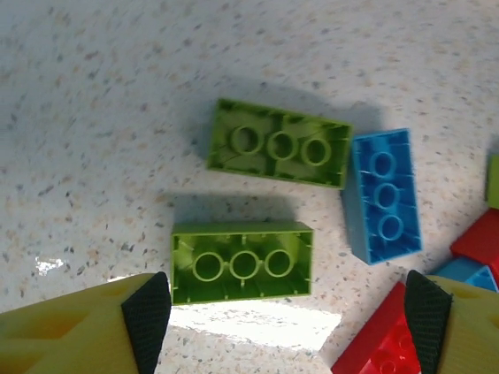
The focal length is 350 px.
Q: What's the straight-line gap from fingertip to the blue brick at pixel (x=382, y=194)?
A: 99 millimeters
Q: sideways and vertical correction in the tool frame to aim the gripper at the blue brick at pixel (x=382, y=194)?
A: right by 48 millimeters, down by 21 millimeters
